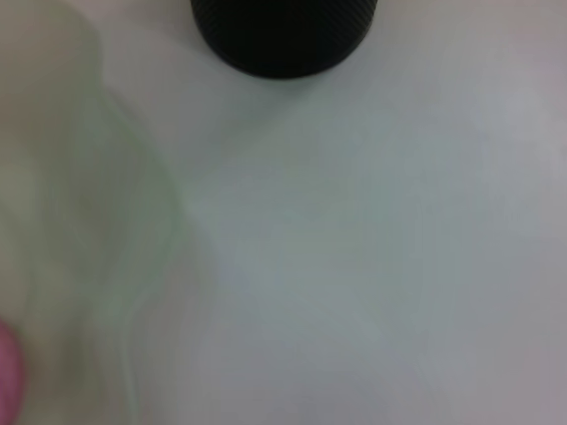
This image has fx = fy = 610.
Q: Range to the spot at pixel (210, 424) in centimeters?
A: 21.4
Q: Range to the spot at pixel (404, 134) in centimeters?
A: 24.9
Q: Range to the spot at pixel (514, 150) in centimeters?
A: 24.8
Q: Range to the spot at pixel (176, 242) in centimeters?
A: 23.4
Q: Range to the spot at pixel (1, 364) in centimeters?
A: 18.6
